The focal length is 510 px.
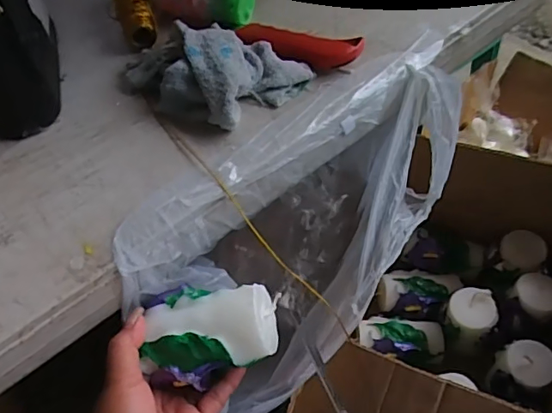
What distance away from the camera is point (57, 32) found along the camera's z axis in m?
0.529

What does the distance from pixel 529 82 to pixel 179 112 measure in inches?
37.03

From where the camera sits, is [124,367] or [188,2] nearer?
[124,367]

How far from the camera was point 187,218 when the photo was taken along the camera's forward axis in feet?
1.224

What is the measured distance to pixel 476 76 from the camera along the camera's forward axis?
1.060 metres

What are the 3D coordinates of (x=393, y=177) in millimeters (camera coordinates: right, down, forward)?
(104, -25, 449)

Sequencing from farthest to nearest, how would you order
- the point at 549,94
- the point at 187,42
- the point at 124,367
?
the point at 549,94 → the point at 187,42 → the point at 124,367

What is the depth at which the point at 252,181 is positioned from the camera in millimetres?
397

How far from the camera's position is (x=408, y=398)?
1.621ft

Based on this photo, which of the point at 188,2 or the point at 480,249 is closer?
the point at 188,2

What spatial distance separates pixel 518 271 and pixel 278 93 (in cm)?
42.0

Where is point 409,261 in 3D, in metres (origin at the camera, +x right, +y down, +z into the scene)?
(0.191, 0.079, 0.725)

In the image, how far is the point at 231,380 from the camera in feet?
1.217

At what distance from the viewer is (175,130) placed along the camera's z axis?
0.420 m

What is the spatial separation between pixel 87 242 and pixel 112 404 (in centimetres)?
11.1

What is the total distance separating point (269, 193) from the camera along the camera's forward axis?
41.7 cm

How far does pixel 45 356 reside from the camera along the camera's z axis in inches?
13.94

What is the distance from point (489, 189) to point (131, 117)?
1.488 feet

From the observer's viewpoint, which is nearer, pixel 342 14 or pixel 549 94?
pixel 342 14

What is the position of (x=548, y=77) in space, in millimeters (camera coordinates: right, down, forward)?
(572, -272, 1071)

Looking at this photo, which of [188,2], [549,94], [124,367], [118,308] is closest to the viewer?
[124,367]

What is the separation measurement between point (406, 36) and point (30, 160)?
0.349 metres

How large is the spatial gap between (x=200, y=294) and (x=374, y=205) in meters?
0.172
